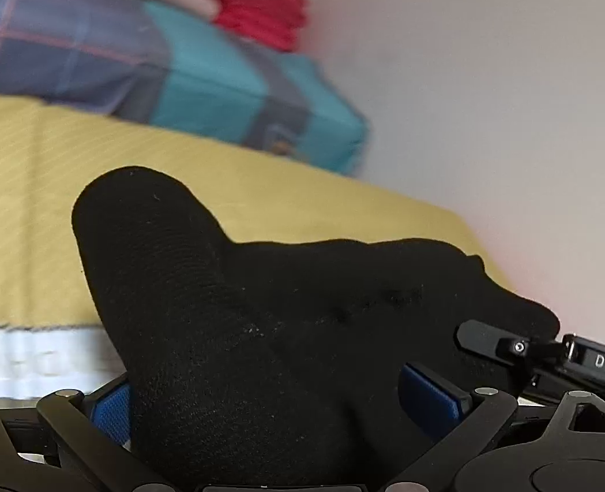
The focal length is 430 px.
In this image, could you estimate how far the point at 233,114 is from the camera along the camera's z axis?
967 mm

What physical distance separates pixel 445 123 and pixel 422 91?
0.434 ft

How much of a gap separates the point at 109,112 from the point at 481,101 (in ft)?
2.920

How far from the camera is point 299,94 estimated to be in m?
1.120

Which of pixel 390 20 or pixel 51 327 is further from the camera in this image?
pixel 390 20

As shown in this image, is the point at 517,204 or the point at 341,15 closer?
the point at 517,204

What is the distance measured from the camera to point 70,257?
276 millimetres

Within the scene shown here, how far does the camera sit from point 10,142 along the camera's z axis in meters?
0.299

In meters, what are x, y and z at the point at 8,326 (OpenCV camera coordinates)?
(-0.174, 0.047, 0.208)

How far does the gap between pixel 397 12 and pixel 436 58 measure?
24.5 cm

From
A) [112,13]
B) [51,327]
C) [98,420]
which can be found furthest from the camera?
[112,13]

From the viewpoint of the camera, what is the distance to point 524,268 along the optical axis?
88.9cm

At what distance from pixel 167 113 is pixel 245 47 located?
0.447m

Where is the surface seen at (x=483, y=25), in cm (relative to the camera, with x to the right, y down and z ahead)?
(51.0, -61.4, 100.5)

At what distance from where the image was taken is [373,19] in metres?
1.271

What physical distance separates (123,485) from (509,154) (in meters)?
1.061

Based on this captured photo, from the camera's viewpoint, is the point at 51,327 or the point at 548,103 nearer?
the point at 51,327

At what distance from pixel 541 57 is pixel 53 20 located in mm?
1097

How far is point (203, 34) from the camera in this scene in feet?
3.392

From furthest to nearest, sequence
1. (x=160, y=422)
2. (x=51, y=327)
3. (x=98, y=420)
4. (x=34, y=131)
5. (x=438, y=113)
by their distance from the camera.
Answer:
1. (x=438, y=113)
2. (x=34, y=131)
3. (x=51, y=327)
4. (x=160, y=422)
5. (x=98, y=420)

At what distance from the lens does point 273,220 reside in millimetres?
463

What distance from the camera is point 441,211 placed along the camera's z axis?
2.950 ft

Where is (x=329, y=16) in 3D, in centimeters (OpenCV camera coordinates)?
(10.9, -83.0, 139.7)
